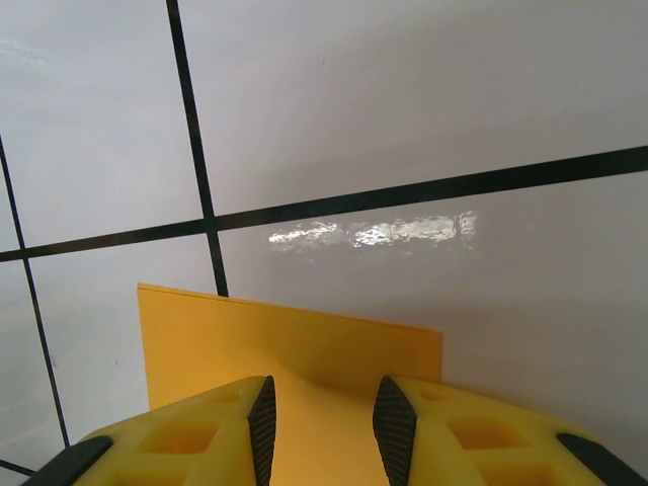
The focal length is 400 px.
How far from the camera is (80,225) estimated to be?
0.136 m

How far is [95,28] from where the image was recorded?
11.7cm

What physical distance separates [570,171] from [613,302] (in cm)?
2.4

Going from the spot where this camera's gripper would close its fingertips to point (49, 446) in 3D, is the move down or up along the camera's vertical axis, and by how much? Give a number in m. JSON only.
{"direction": "down", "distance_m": 0.051}

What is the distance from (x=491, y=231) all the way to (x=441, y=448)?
4.0 centimetres

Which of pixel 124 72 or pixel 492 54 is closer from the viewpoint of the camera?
pixel 492 54

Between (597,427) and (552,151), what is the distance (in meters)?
0.051

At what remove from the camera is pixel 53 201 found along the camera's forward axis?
0.141m

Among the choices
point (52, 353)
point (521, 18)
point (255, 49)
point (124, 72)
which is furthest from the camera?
point (52, 353)

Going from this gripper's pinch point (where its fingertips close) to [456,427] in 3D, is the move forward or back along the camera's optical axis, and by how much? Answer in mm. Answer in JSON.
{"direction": "back", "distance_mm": 24}

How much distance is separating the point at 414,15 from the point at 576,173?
4.2 cm

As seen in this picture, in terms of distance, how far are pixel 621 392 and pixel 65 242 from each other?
16.4 cm

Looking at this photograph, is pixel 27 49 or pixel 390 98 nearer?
pixel 390 98

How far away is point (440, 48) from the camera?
0.075 m

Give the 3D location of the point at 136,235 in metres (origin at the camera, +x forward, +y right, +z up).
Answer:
(0.123, -0.058, 0.004)

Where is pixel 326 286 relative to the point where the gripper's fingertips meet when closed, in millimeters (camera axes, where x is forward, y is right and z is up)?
(2, -1, 25)

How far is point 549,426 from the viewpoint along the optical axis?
0.064m

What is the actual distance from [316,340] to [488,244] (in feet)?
0.151

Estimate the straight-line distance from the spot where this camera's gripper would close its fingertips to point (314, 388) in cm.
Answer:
0.8

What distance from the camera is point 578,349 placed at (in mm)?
72

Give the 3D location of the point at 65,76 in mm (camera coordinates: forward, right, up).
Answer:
(127, -83, 55)

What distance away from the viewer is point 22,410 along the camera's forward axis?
177 mm

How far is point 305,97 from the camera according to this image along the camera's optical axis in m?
0.089

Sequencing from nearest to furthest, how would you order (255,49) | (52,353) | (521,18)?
(521,18)
(255,49)
(52,353)

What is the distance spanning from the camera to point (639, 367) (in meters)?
0.068

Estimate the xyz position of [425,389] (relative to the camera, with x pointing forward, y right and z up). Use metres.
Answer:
(0.080, 0.021, -0.029)

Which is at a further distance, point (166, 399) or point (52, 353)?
point (52, 353)
